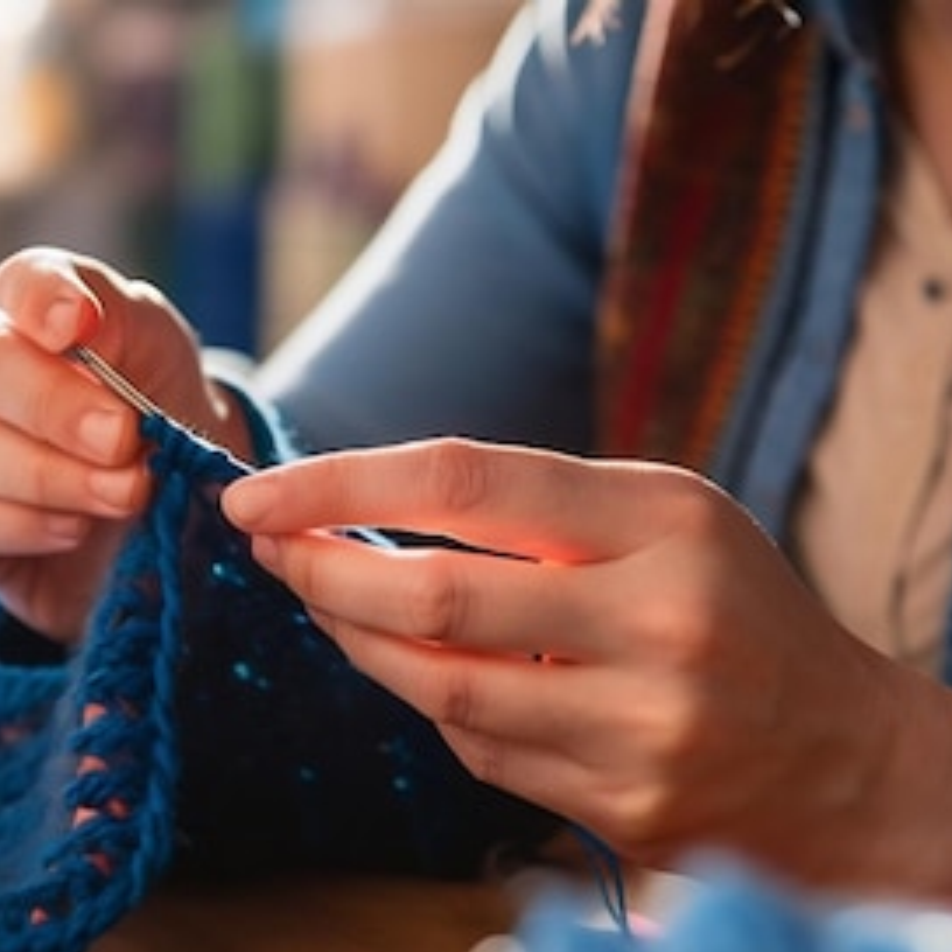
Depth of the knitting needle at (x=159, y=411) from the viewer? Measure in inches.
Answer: Approx. 38.5 inches
